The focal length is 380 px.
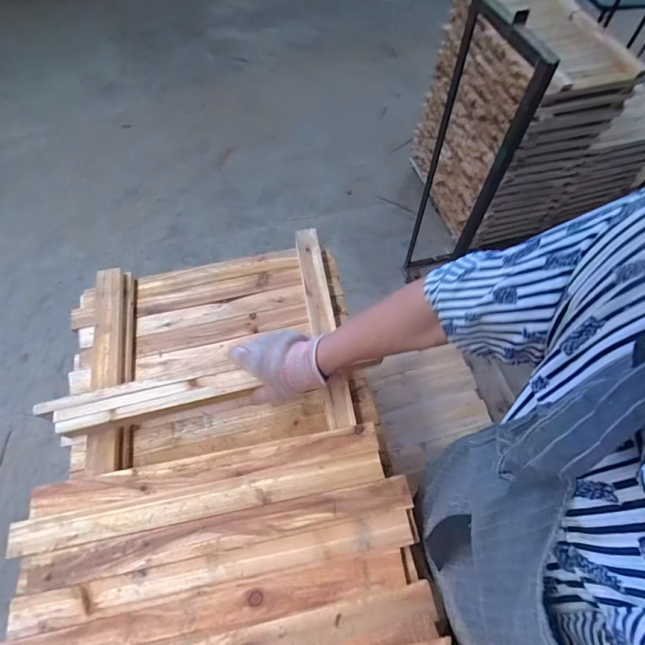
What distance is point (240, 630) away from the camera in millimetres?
460

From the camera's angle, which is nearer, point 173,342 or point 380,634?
point 380,634

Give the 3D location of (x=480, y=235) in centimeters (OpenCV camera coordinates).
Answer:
(102.1, -56.4, 247.8)

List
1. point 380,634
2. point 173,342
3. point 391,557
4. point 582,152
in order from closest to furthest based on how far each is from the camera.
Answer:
point 380,634 < point 391,557 < point 173,342 < point 582,152

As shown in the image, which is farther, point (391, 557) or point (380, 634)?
point (391, 557)

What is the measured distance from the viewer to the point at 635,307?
0.191 meters

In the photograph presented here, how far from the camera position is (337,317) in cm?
72.2

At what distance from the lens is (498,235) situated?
98.64 inches

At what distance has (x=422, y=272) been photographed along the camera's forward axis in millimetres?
2566

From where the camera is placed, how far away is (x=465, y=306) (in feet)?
1.183

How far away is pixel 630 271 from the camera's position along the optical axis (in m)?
0.195

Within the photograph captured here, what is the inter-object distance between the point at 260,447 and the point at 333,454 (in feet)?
0.359

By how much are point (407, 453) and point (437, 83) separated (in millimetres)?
2030

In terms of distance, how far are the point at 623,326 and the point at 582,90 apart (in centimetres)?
177.9

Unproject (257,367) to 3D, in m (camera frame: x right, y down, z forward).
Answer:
(-0.095, 0.065, 0.555)

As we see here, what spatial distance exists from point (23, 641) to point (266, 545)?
30.0 centimetres

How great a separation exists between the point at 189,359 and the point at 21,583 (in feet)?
1.193

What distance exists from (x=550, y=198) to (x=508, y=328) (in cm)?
234.9

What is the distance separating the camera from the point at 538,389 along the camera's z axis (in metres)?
0.265

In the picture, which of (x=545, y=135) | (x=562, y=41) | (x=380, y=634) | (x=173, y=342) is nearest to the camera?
(x=380, y=634)

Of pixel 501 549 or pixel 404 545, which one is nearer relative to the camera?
pixel 501 549

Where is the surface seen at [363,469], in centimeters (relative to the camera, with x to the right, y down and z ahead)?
(5.8, 20.8, 54.1)

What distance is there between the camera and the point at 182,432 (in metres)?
0.632
